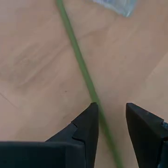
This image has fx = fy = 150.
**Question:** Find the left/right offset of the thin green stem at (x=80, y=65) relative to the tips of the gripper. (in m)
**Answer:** left 0.025 meters

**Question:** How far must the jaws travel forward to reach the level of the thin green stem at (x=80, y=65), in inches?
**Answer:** 1.1 inches

